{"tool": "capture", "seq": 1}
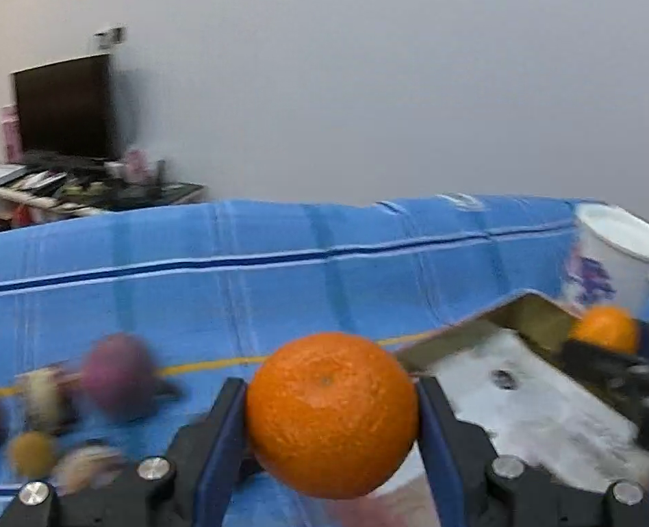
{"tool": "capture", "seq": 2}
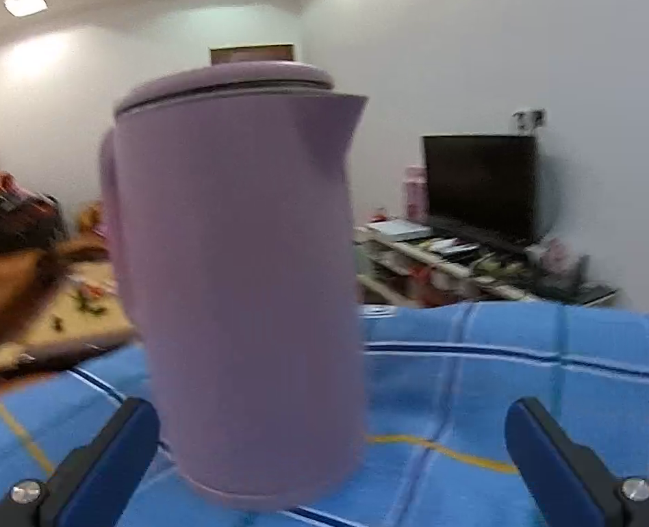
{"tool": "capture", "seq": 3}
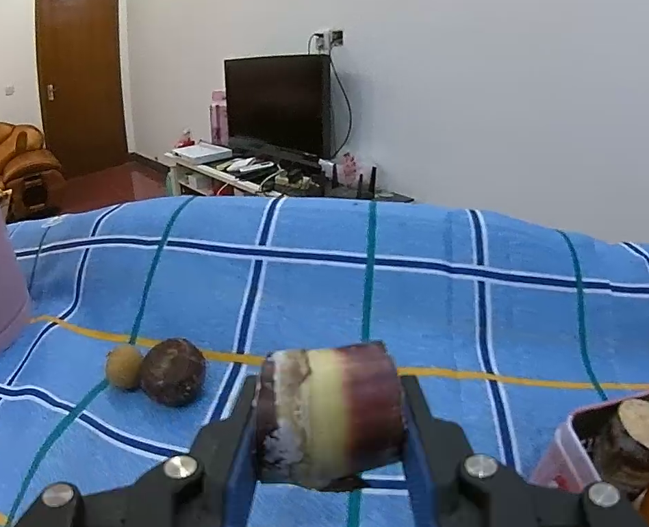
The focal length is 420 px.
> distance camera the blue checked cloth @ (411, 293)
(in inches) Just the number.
11
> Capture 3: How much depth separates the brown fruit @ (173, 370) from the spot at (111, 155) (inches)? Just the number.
145
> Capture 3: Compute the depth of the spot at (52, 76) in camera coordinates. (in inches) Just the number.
124
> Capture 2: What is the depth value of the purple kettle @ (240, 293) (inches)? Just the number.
7
